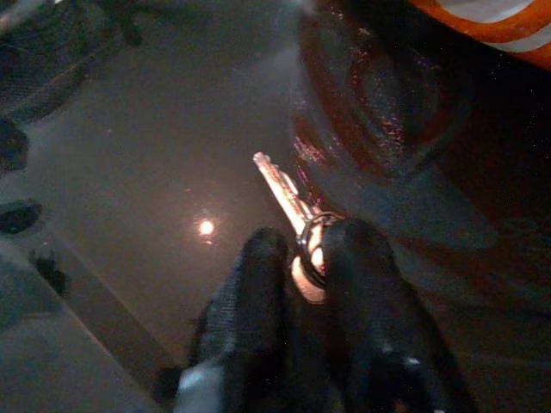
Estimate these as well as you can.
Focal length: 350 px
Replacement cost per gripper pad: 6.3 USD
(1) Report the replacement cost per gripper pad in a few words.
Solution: 6.3 USD per pad
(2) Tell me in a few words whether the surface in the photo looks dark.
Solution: Yes, it looks dark.
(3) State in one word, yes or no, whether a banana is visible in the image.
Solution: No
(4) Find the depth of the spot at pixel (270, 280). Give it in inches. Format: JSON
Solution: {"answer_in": 2.9}
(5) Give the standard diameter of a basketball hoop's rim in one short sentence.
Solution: A standard basketball rim is 18 inches (about 46 cm) in diameter.
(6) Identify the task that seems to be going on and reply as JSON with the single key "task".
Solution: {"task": "picking up a key"}
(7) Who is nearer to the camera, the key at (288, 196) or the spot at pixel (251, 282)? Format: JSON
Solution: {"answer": "spot at pixel (251, 282)"}
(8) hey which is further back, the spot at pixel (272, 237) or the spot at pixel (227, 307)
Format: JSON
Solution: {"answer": "spot at pixel (272, 237)"}
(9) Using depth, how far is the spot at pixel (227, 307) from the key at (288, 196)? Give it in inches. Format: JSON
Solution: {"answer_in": 2.6}
